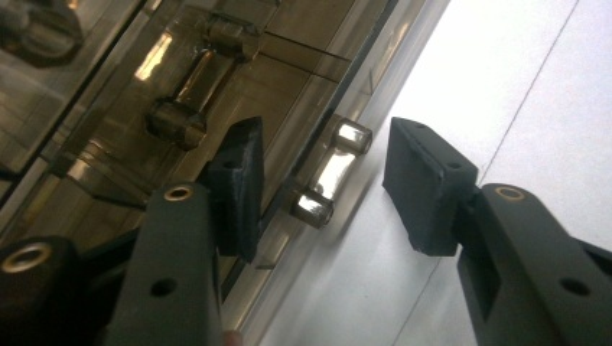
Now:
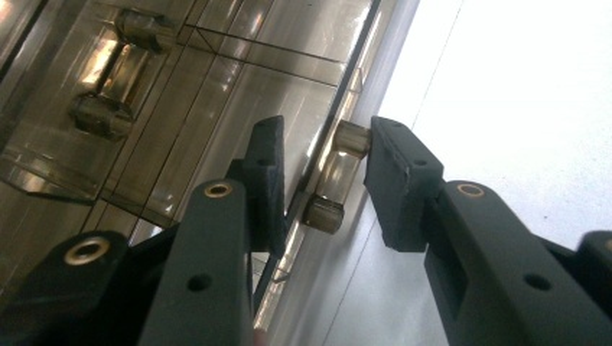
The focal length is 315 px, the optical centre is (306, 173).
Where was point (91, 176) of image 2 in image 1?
[154, 182]
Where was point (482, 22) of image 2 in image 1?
[586, 56]
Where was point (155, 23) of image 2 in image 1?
[243, 32]
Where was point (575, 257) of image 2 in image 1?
on the gripper
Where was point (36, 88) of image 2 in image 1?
[120, 92]
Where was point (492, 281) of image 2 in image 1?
on the gripper
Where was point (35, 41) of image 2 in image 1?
[127, 44]
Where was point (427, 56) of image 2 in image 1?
[515, 88]
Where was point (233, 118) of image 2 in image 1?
[292, 131]
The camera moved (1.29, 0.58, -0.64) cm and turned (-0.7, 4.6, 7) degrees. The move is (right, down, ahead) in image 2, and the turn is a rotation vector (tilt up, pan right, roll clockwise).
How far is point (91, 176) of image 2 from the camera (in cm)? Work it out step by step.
In image 1: (154, 182)
Lens distortion: small
Without the rotation = (154, 182) rotated by (0.7, -4.6, -7) degrees = (124, 199)
Shift in x = 124 - 91 = 33 px
Pixels from centre = 124 - 306 = -182 px
Depth = (focal length * move right - pixels from centre * move ahead) / shift = (315 * 1.29 - (-182) * (-0.64)) / 33 = (406.35 - 116.48) / 33 = 289.87 / 33 = 8.8 cm
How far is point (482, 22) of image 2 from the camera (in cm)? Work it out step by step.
In image 1: (586, 56)
Lens distortion: small
Without the rotation = (586, 56) rotated by (0.7, -4.6, -7) degrees = (530, 29)
Shift in x = 530 - 482 = 48 px
Pixels from centre = 530 - 306 = 224 px
Depth = (focal length * move right - pixels from centre * move ahead) / shift = (315 * 1.29 - 224 * (-0.64)) / 48 = (406.35 - (-143.36)) / 48 = 549.71 / 48 = 11.5 cm
